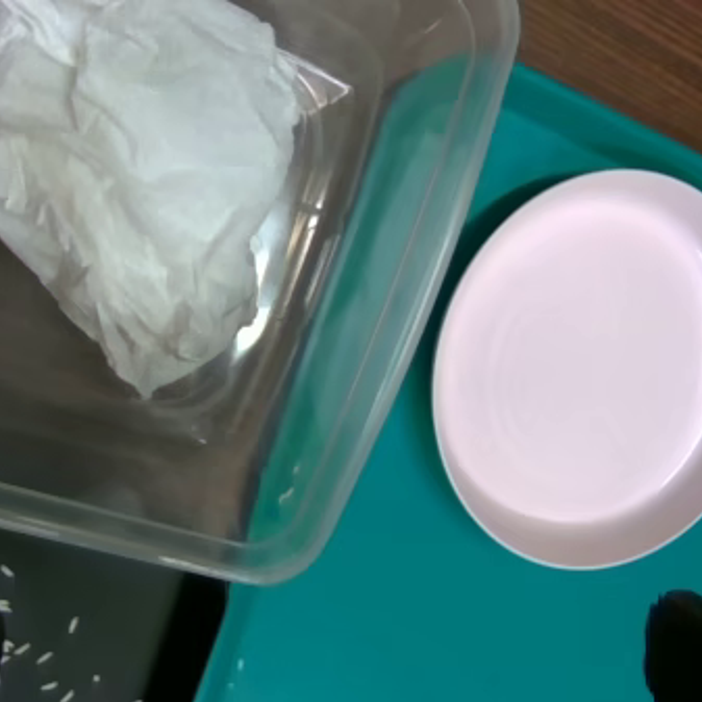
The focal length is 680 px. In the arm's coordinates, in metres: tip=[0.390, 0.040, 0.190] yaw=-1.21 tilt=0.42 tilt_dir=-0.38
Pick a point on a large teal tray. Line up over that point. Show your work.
Large teal tray: at (434, 646)
Where the gripper would land: (191, 390)
Offset right in the picture ≈ 0.116 m
Offset up in the picture ≈ -0.135 m
Picture right, in the arm's axes = (cos(yaw), sin(yaw)) = (cos(-1.21), sin(-1.21)) = (0.353, -0.936)
Picture up, in the arm's axes = (-sin(yaw), cos(yaw)) = (0.936, 0.353)
Move = offset right × picture right + offset up × picture up = 0.116 × (0.353, -0.936) + (-0.135) × (0.936, 0.353) = (-0.085, -0.156) m
Target = tip + move = (0.390, 0.040) + (-0.085, -0.156) = (0.305, -0.116) m
Distance to move = √((-0.085)² + (-0.156)²) = 0.178 m
Lined up already (within 0.02 m)? 0.178 ≥ 0.02, so no
